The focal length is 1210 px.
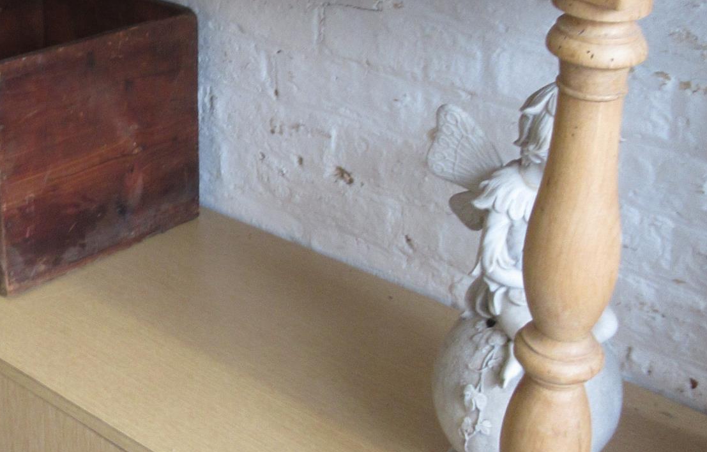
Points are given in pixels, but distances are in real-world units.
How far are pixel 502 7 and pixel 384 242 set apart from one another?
340 millimetres

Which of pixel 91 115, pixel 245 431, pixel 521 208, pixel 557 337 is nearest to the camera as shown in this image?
pixel 557 337

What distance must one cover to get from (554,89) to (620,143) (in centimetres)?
27

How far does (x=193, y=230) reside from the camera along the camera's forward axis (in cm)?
154

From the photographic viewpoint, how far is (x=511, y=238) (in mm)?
926

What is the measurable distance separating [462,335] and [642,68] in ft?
1.11

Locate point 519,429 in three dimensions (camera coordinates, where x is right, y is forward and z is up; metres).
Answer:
(0.11, 0.80, -0.13)

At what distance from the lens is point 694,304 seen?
47.6 inches

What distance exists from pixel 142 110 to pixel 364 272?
0.33 m

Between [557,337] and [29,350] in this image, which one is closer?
[557,337]

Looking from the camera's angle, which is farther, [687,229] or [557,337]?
[687,229]

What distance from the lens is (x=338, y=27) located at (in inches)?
53.8

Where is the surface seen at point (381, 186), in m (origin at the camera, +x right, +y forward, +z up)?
(0.03, 1.41, 0.05)

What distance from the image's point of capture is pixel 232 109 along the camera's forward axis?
1521 millimetres

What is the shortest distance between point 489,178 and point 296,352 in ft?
1.31

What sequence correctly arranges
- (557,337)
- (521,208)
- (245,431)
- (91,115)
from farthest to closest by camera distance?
(91,115) > (245,431) > (521,208) > (557,337)

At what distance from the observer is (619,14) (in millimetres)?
673

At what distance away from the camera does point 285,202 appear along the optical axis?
1.52 metres

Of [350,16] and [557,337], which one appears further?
[350,16]

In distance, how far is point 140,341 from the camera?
4.17 ft

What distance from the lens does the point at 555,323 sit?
0.76m

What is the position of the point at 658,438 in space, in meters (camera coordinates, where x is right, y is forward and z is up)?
(0.29, 1.19, -0.20)

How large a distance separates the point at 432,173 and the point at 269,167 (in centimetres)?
31
